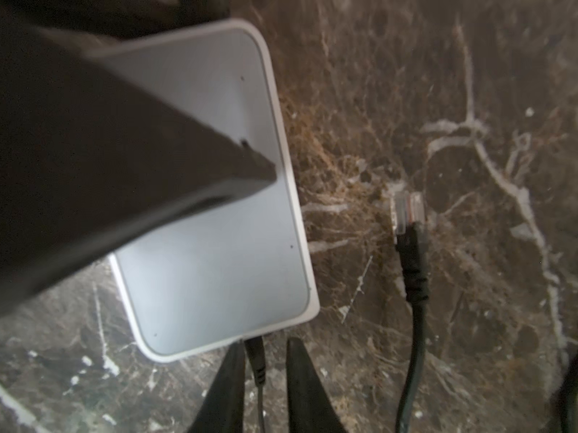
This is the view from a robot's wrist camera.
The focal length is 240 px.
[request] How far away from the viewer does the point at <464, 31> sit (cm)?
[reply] 11.7 centimeters
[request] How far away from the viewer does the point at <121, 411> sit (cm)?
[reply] 10.9 centimeters
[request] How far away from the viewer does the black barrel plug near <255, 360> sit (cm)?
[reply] 11.0 centimeters
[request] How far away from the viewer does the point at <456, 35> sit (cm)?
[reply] 11.7 centimeters
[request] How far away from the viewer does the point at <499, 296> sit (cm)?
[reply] 14.0 centimeters
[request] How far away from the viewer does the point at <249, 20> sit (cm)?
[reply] 9.8 centimeters
